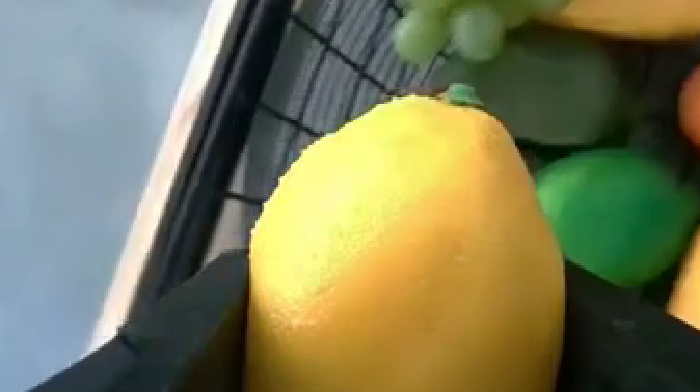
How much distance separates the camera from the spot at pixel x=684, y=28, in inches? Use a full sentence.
Judging by eye, the spot at pixel x=684, y=28 is 9 inches from the camera.

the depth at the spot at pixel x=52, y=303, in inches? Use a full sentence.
The depth at the spot at pixel x=52, y=303 is 53 inches.

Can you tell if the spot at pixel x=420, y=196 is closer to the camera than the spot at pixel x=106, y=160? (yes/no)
Yes.

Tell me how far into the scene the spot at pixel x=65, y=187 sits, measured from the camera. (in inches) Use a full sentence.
From where the picture was taken, the spot at pixel x=65, y=187 is about 54 inches away.

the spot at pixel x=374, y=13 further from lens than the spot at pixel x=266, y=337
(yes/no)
Yes.

